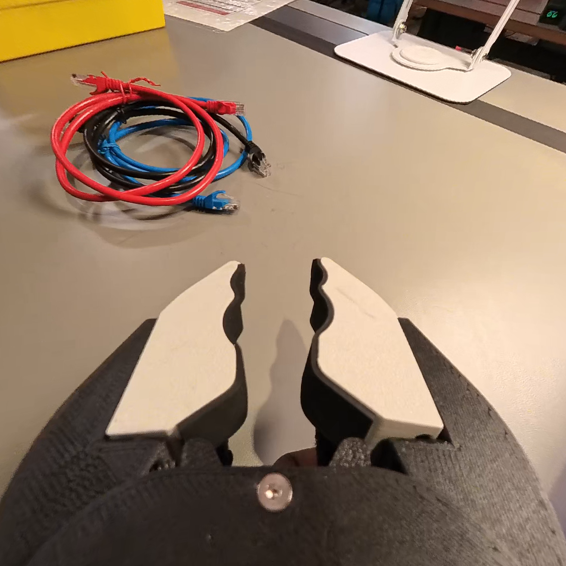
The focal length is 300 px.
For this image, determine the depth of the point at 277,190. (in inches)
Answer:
10.9 inches, roughly.
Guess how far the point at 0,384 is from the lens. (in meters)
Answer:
It's roughly 0.168 meters from the lens.
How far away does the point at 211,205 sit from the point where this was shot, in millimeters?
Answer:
Around 247 millimeters.
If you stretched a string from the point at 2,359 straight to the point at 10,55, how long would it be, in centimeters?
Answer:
46.3 centimeters
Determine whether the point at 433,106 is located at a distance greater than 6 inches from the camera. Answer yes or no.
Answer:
yes
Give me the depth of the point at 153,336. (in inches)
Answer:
The camera is 3.4 inches from the point at 153,336.
